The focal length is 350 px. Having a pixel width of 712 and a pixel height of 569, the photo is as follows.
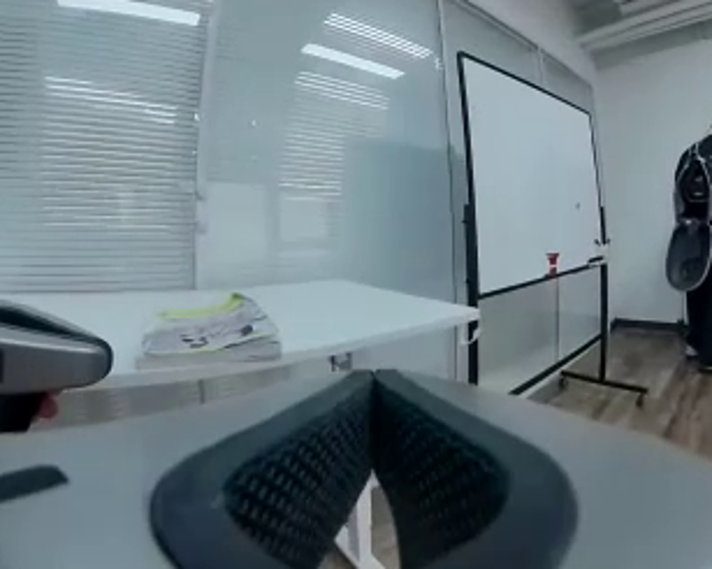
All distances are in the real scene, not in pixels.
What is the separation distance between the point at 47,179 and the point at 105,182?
0.16 m

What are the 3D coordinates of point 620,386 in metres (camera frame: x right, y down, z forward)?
(1.500, 0.660, 1.753)

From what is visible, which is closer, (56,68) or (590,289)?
(56,68)

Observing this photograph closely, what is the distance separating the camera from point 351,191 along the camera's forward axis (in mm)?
1237

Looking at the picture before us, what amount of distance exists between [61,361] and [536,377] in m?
1.66

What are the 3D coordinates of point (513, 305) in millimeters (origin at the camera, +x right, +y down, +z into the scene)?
(873, 139, 1870)

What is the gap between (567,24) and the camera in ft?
7.22

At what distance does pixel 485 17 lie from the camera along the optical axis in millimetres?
1594

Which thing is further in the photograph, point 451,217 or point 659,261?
point 659,261

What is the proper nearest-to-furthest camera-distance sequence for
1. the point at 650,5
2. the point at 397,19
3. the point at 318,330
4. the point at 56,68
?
the point at 318,330 < the point at 56,68 < the point at 397,19 < the point at 650,5

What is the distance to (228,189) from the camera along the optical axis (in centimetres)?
100.2

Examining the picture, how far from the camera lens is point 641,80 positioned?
7.342 ft

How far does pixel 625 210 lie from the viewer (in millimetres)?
2658

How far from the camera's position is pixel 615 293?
285.5 cm

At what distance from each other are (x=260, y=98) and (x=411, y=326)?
2.888 feet

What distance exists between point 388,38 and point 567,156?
103.8 cm

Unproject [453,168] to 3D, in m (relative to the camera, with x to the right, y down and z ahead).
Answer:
(0.456, -0.529, 1.520)

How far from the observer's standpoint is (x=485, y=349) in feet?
5.80

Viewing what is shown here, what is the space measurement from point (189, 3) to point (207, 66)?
23.9 cm

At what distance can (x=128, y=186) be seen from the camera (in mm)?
854

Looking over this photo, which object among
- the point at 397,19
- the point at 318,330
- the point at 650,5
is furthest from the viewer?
the point at 650,5

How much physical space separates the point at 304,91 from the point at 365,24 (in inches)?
18.20

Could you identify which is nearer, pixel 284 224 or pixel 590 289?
pixel 284 224
